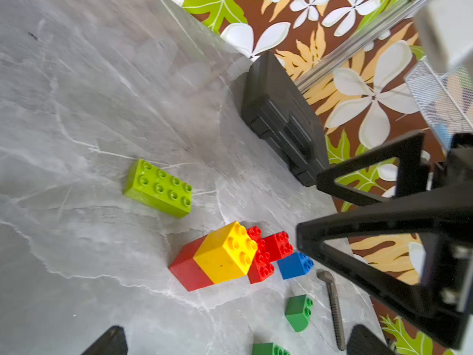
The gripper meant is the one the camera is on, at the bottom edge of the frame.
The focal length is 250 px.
Hey, is the lime brick seen at (153, 188) within 10 cm of your fingertips right now?
[1] No
[2] Yes
Answer: [1] No
Is the yellow brick seen at (224, 255) beyond where the jaws end up after a 16 cm advance along their pointing direction?
[1] No
[2] Yes
Answer: [1] No
left/right distance from the fingertips to the yellow brick seen at (224, 255)
I need it in cm.
Answer: Left by 0.9 cm.
